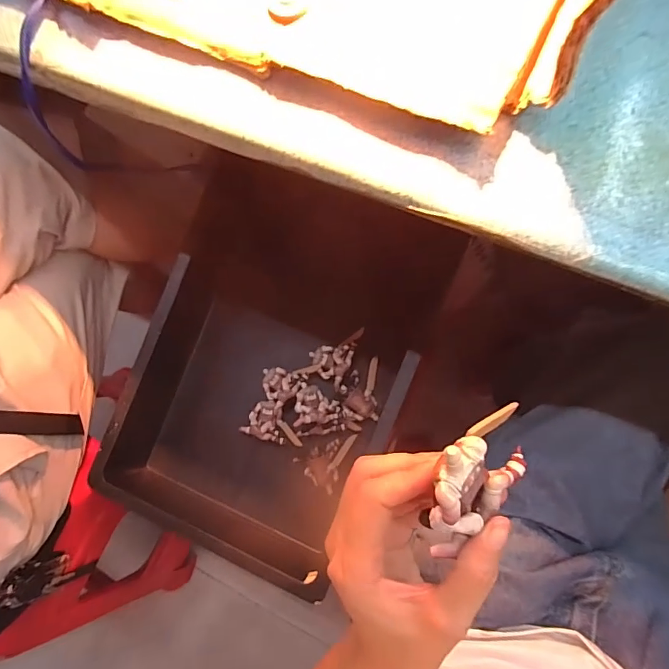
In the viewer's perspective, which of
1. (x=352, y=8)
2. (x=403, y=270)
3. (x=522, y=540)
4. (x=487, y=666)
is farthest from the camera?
(x=403, y=270)

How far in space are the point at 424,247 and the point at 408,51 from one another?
309 millimetres

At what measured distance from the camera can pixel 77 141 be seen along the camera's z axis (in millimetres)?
503

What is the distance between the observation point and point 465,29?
272 millimetres

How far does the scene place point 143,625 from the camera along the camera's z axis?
966 millimetres

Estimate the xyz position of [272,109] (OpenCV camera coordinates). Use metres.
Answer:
(-0.040, -0.140, 0.293)

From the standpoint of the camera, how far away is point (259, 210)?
0.552 meters

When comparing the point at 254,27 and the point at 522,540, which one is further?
the point at 522,540

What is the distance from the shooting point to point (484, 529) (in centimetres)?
18.3

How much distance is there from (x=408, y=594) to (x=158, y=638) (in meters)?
1.071

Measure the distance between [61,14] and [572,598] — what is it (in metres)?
0.617

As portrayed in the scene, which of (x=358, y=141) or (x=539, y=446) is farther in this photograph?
(x=539, y=446)

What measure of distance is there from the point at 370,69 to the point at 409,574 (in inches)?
11.35

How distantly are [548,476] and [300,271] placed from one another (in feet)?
1.222

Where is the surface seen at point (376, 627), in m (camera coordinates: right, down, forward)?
(0.019, 0.136, 0.188)

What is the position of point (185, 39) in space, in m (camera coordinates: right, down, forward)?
(-0.097, -0.186, 0.299)

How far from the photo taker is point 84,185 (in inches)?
19.89

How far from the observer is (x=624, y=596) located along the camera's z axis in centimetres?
37.1

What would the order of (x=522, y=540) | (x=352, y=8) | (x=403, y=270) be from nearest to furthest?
(x=352, y=8)
(x=522, y=540)
(x=403, y=270)

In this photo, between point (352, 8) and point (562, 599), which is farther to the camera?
point (562, 599)

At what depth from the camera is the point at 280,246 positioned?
0.575m

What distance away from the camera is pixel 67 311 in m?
0.520

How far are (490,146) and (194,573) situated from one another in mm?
1051
